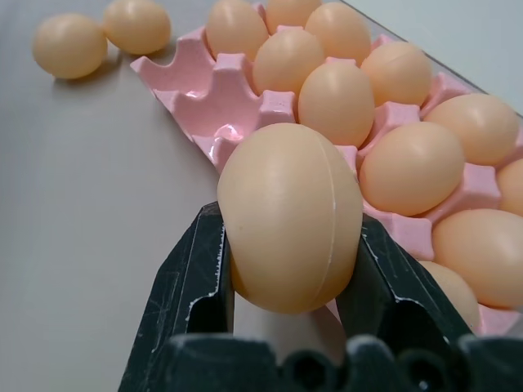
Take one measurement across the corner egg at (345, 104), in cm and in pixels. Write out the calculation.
Physical size ≈ 4.2 cm
Endpoints: (305, 80), (373, 122)
Size in pixels = √((373 − 305)² + (122 − 80)²) = 80 px
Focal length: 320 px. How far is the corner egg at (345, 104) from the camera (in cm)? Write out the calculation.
Distance from the camera = focal length × physical size / size in pixels = 320 × 4.2 / 80 = 16.8 cm
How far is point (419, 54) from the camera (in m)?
0.176
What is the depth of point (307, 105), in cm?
16.7
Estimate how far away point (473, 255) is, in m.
0.127
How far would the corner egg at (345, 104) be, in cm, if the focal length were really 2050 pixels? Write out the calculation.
Distance from the camera = focal length × physical size / size in pixels = 2050 × 4.2 / 80 = 107.6 cm
